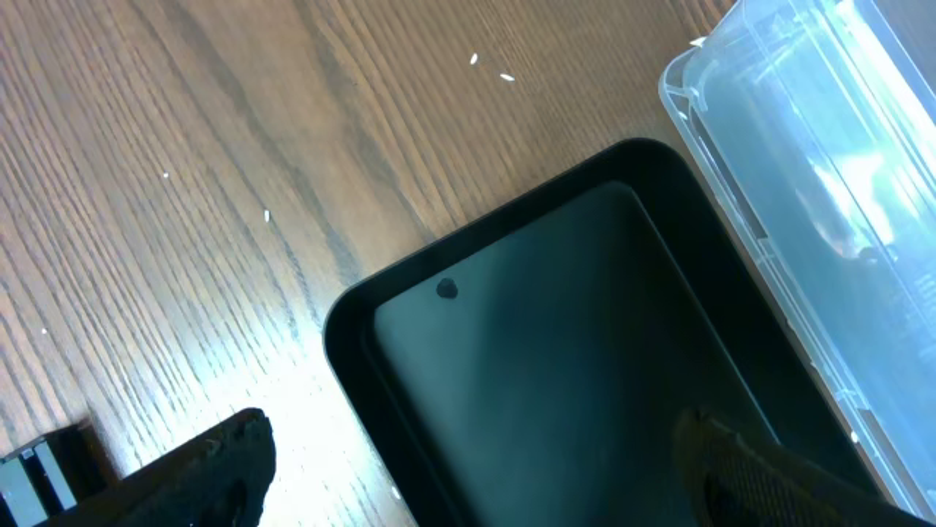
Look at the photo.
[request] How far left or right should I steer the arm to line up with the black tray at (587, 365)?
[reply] 6.2cm to the right
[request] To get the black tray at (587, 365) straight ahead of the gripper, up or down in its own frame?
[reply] down
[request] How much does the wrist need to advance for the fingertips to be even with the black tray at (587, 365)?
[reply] 13.4cm
